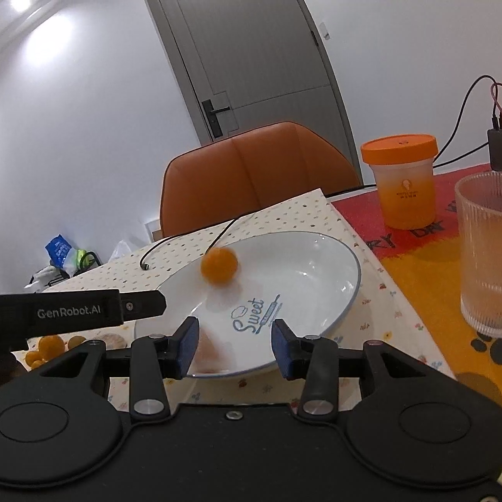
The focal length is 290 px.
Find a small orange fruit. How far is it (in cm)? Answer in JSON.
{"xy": [219, 267], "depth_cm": 31.1}
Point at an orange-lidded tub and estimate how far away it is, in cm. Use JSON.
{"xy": [404, 182], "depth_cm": 28.4}
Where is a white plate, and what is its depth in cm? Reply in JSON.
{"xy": [319, 270], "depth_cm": 27.1}
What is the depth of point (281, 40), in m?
1.325
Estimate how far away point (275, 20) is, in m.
1.266
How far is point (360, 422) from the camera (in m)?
0.048
